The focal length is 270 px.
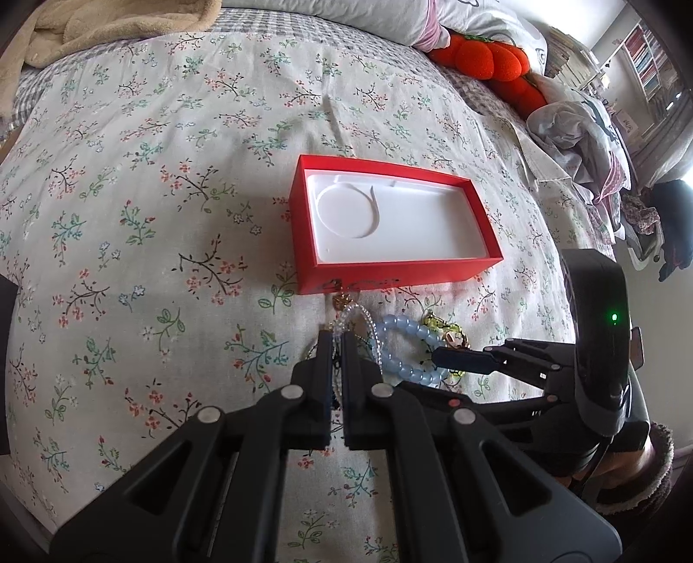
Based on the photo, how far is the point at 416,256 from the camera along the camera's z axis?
0.208 meters

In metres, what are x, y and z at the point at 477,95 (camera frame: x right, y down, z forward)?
(0.379, -0.472, 0.519)

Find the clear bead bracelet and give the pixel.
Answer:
[364, 314]

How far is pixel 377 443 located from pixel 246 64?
435 mm

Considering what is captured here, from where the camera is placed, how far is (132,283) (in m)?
0.157

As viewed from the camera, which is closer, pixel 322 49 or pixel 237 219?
pixel 237 219

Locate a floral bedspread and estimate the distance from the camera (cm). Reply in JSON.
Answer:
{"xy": [130, 225], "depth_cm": 17.3}

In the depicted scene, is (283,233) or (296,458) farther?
(283,233)

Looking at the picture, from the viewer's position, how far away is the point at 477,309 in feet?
0.833

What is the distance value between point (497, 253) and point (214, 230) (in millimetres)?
250

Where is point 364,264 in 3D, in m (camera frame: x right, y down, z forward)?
(0.019, -0.005, 0.165)

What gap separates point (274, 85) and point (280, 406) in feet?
1.264

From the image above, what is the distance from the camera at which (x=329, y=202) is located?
0.200 m

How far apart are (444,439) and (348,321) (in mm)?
133

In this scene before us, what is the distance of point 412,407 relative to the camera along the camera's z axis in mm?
70

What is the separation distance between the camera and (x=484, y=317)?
255mm

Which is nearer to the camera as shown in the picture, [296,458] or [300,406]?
[300,406]

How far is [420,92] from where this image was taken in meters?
0.372

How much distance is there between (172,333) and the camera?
0.530 ft
